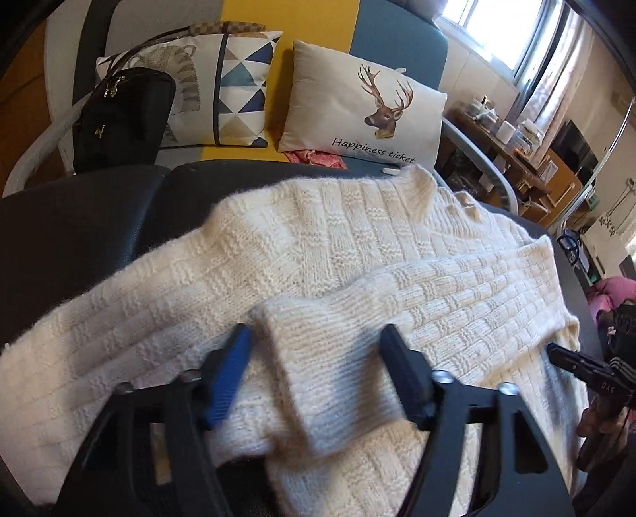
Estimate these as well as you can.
- Give me the range from the camera to the spot at pixel (270, 417). Answer in centimeters. Reply in plain English.
- About 9.0 cm.
- Relative to the camera, is the spot at pixel (494, 112) farther off than the sleeve cuff at pixel (318, 377)? Reply YES or NO.
- YES
- Determine whether the cream sweater at pixel (357, 254) is positioned farther from the camera than the spot at pixel (344, 114). Reply YES or NO.
- NO
- Does the spot at pixel (504, 235) or the spot at pixel (180, 193) sit farther from the camera? Reply in plain English.
- The spot at pixel (504, 235) is more distant.
- Between the spot at pixel (347, 125) and the spot at pixel (402, 371), what's closest to the camera? Reply in plain English.
- The spot at pixel (402, 371), by the look of it.
- Length of the straight line joining the sleeve cuff at pixel (318, 377) and the cream sweater at pixel (357, 254)? Answer in centimeters. Reply in plain English.
- About 8.6 cm, straight-line.
- How far do you reckon the spot at pixel (504, 235) is from the spot at pixel (270, 417)? Answer in centimeters. Reply in plain English.
- Around 32.8 cm, point to point.
